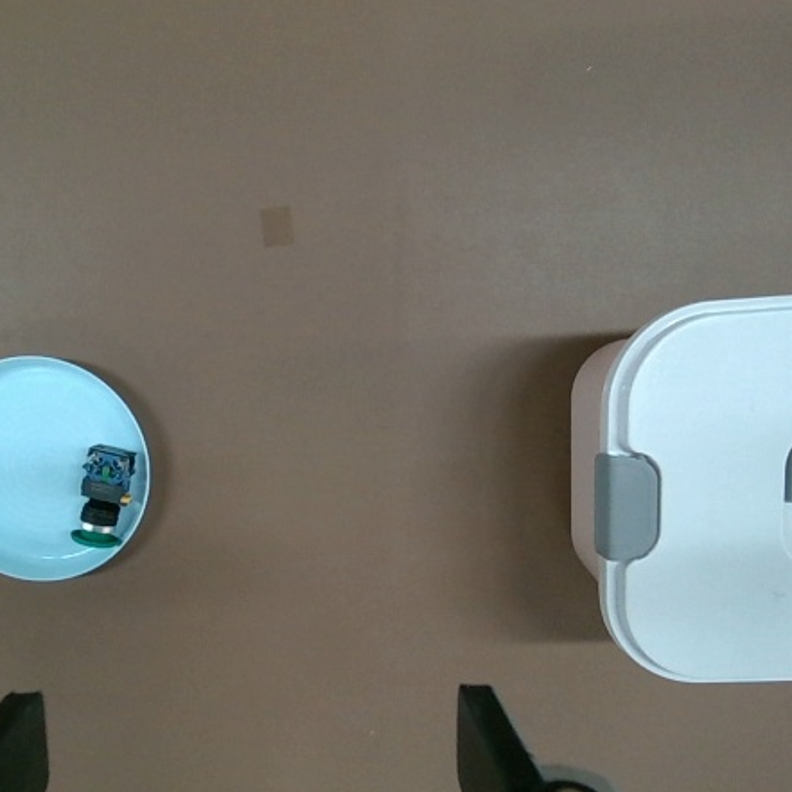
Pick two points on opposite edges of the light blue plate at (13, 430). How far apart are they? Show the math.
Real size ≈ 18.3 cm
Edges: (36, 358), (36, 579)
Size in the image = 579 − 358 = 221 px
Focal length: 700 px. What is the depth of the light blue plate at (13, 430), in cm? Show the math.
Depth = focal length × real size / size in the image = 700 × 18.3 / 221 = 58.0 cm
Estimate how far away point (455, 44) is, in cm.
52.6
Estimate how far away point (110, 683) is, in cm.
60.6
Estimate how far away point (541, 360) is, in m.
0.557
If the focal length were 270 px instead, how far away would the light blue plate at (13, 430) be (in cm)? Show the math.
Depth = focal length × real size / size in the image = 270 × 18.3 / 221 = 22.4 cm
